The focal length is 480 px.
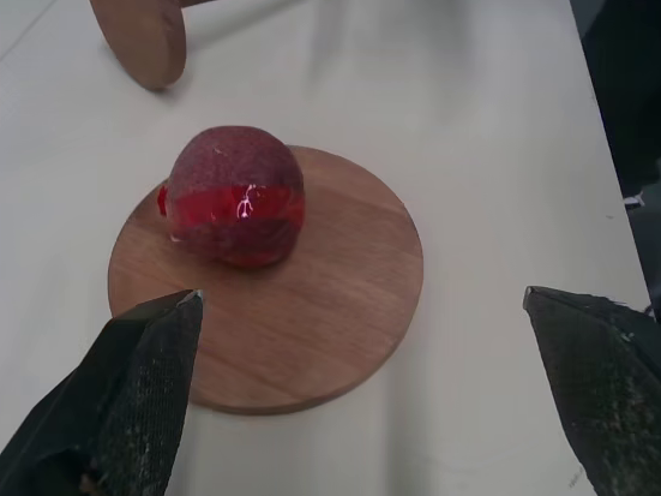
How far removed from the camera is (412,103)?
0.940 ft

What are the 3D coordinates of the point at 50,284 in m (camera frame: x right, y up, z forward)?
(-0.126, -0.016, 0.210)

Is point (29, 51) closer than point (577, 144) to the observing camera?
No

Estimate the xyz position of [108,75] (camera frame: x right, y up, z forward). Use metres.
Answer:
(-0.140, 0.109, 0.298)

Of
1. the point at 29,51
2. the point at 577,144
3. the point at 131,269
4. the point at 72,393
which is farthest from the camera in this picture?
the point at 29,51

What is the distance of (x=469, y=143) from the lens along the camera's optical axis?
268 mm

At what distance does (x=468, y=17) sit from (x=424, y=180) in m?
0.16

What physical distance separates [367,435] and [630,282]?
144mm

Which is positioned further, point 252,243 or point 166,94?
point 166,94

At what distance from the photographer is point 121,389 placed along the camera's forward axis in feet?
0.21

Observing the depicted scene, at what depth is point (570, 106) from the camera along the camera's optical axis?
0.29m

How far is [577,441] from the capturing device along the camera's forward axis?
8.2 cm

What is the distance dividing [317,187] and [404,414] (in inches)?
4.47

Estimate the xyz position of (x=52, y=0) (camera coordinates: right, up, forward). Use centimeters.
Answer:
(-20.6, 18.4, 35.1)

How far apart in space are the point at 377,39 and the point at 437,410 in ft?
0.81

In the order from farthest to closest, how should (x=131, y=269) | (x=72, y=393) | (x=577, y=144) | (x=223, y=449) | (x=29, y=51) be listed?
(x=29, y=51) → (x=577, y=144) → (x=131, y=269) → (x=223, y=449) → (x=72, y=393)

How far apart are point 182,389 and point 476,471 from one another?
130mm

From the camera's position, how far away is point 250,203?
178mm

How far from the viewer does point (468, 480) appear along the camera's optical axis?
17.0 centimetres

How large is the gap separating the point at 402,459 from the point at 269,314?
3.01 inches

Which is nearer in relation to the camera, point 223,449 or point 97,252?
point 223,449

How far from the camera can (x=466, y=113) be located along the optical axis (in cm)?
28.3

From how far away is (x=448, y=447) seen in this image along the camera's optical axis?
17.6cm
